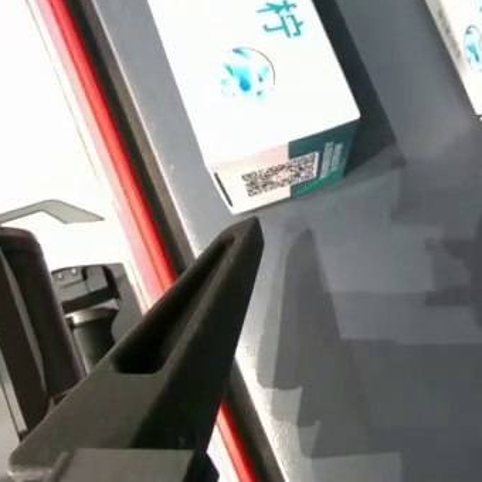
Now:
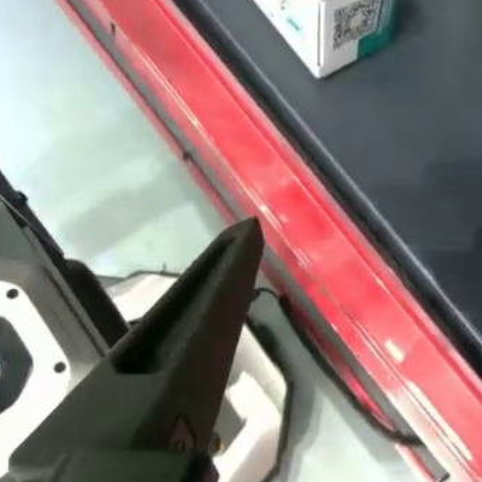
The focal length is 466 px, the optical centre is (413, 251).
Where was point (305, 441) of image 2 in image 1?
hidden
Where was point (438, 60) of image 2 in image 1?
[397, 216]
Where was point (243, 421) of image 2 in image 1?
hidden
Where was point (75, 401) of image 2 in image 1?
on the gripper
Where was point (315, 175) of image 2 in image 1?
hidden
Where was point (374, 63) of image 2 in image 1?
[315, 204]
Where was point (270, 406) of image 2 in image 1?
hidden
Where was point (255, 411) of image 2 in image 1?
hidden
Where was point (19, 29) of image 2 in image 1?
out of view
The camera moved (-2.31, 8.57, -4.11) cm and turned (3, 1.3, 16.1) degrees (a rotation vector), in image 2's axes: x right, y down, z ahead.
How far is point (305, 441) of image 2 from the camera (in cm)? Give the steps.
In image 1: hidden, so can't triangulate
Depth by eye: about 99.4 cm
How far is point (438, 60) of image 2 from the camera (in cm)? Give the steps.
In image 1: (397, 216)
Lens distortion: small
Without the rotation = (397, 216) rotated by (-3, -1.3, -16.1) degrees = (381, 247)
Parallax in y = 247 - 60 = 187 px
Pixels from centre = 247 - 251 = -4 px
Depth = (focal length * move down - pixels from centre * move ahead) / parallax = (466 * 8.57 - (-4) * (-4.11)) / 187 = (3993.62 - 16.44) / 187 = 3977.18 / 187 = 21.3 cm
